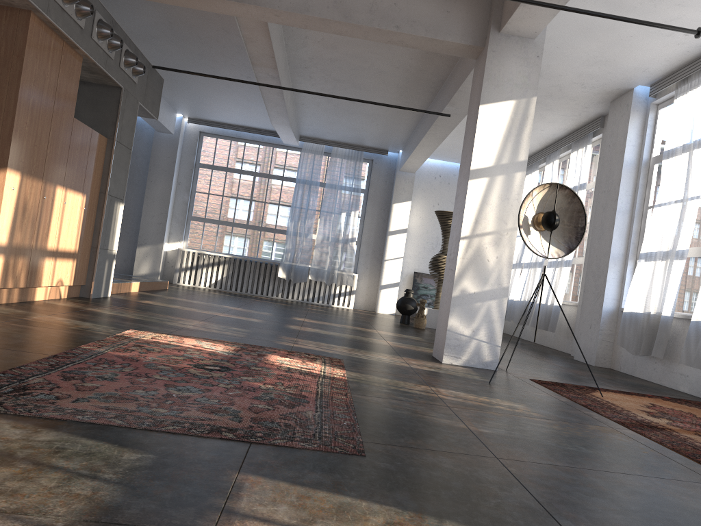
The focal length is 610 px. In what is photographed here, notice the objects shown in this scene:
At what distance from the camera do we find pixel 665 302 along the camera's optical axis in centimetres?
721

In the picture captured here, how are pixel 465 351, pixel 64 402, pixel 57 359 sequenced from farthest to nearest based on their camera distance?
1. pixel 465 351
2. pixel 57 359
3. pixel 64 402

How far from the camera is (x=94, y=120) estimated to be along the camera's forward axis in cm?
771

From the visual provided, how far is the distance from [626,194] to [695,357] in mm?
3014

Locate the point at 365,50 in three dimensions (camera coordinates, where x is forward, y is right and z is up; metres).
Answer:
(8.62, -0.15, 3.21)

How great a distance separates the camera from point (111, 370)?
3.43 metres

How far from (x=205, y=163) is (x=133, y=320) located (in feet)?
31.1

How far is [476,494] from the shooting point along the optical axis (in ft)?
7.32

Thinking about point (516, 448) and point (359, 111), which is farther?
point (359, 111)

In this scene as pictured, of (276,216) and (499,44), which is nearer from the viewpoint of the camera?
(499,44)

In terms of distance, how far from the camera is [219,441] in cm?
243

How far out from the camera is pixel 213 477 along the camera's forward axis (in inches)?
79.6

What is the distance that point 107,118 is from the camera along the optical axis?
7725 millimetres

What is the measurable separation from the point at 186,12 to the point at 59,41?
2.51 meters

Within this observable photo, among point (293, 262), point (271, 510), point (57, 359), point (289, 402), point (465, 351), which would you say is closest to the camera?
point (271, 510)

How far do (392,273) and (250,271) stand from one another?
134 inches

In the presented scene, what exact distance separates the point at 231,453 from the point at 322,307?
36.5 feet

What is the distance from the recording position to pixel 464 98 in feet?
28.1

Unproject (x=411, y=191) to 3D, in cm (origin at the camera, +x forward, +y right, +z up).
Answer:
(1482, 85, 207)

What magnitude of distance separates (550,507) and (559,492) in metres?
0.23

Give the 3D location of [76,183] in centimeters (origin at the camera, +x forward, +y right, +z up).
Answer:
(699, -346, 107)

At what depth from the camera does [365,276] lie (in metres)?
15.1
